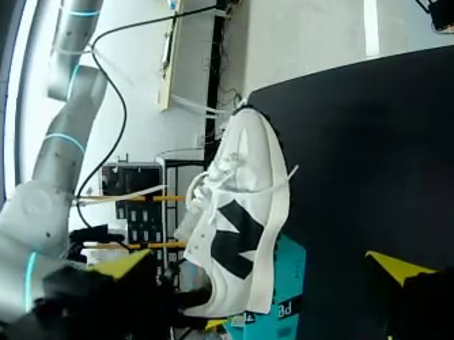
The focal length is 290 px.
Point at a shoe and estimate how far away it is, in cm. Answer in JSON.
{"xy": [241, 197], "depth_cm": 32.6}
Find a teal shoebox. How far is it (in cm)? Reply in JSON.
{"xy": [256, 332], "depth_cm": 59.7}
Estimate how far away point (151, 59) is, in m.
3.060
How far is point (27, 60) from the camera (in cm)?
232.1
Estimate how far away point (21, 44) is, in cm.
210.1
